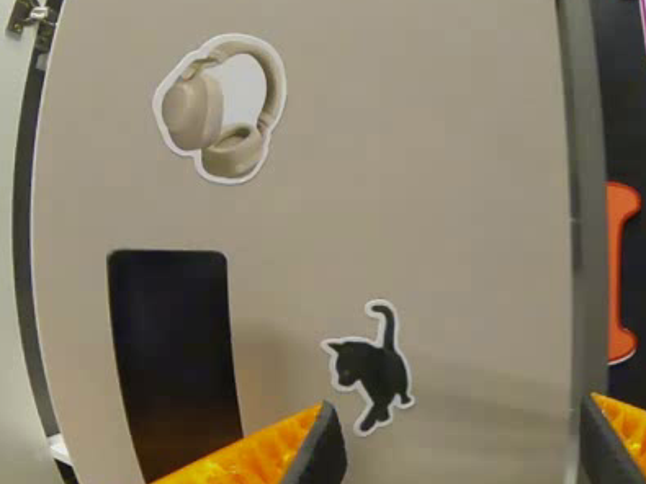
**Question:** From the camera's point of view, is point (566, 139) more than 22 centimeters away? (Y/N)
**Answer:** Y

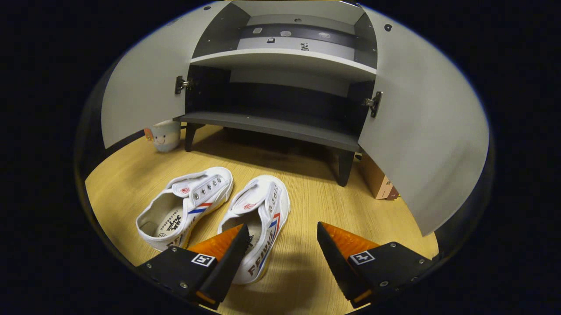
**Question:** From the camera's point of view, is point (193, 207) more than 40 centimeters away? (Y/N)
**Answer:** N

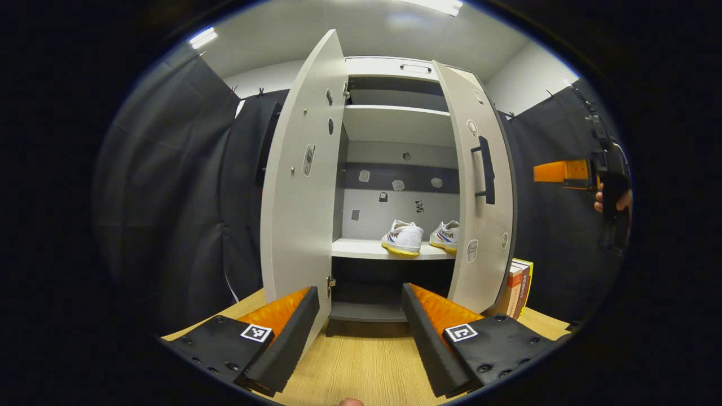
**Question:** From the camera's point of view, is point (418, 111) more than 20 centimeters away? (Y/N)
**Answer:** Y

